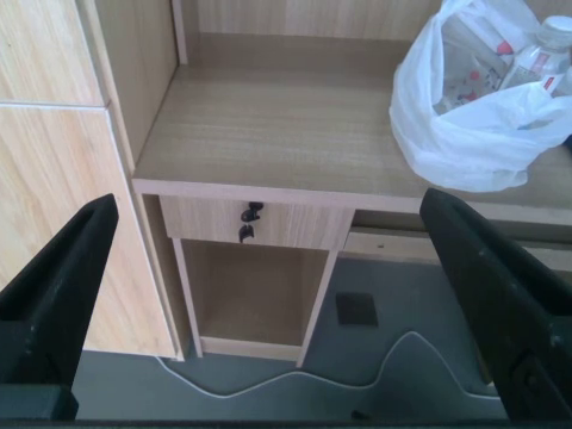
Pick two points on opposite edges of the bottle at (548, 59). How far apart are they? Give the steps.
Actual size ≈ 4.8 cm
Edges: (526, 47), (567, 70)
Size in pixels = √((567 - 526)² + (70 - 47)²) = 47 px
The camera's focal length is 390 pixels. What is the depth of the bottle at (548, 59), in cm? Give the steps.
Distance = focal length · actual size / size in pixels = 390 · 4.8 / 47 = 39.8 cm
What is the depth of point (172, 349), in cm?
84.7
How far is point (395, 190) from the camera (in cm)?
48.9
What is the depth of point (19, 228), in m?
0.58
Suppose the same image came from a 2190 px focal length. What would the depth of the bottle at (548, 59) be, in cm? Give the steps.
Distance = focal length · actual size / size in pixels = 2190 · 4.8 / 47 = 223.7 cm
